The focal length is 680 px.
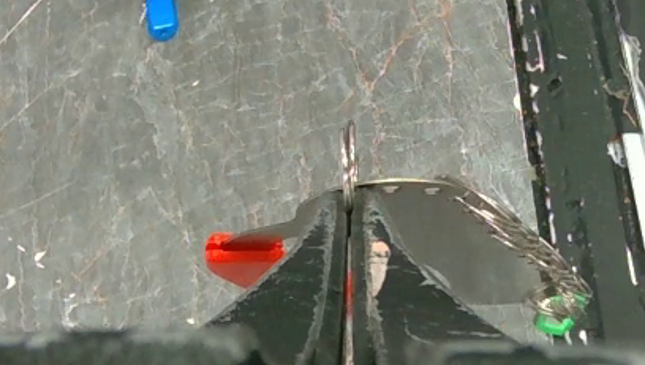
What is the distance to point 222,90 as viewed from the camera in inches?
19.06

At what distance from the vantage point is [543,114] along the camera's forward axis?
40.7cm

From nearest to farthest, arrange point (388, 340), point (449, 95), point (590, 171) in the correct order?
1. point (388, 340)
2. point (590, 171)
3. point (449, 95)

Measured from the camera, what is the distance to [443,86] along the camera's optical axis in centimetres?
43.4

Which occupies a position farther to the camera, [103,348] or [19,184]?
[19,184]

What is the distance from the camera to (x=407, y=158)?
0.424 meters

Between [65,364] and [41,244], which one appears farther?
[41,244]

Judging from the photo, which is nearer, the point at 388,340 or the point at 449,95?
the point at 388,340

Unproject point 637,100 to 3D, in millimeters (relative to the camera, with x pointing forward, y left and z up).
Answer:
(389, -186, 48)

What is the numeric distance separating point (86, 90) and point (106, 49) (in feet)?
0.120

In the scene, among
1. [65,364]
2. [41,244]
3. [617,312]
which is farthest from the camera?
[41,244]

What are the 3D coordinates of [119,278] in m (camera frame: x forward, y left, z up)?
(0.455, 0.130, -0.061)

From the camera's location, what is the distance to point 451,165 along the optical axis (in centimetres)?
41.3

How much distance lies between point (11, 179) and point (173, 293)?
0.168 m

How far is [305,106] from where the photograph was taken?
0.459 metres

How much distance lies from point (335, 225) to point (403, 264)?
0.077ft

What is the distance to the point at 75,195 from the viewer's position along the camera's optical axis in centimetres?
48.9

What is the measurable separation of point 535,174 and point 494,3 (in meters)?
0.122

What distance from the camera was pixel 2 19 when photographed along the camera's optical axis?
57.8 centimetres

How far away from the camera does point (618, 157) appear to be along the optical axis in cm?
38.5

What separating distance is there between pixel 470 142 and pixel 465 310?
34.0cm

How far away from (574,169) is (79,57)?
376mm

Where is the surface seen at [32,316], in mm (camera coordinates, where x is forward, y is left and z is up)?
(464, 188, -86)
